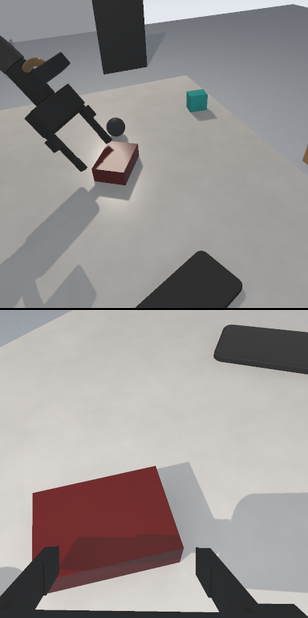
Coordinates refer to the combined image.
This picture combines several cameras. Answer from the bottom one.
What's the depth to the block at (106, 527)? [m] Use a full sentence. From the lens, the block at (106, 527) is about 0.164 meters away.
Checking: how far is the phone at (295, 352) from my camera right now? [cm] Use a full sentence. The phone at (295, 352) is at a depth of 31.0 centimeters.
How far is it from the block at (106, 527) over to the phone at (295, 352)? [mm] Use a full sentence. The actual distance between the block at (106, 527) and the phone at (295, 352) is close to 287 millimeters.
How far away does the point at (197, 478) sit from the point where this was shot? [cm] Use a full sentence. The point at (197, 478) appears at a camera distance of 22.3 centimeters.
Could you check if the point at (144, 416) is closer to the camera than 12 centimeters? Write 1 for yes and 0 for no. 0
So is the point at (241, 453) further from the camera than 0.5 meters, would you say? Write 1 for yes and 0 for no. 0
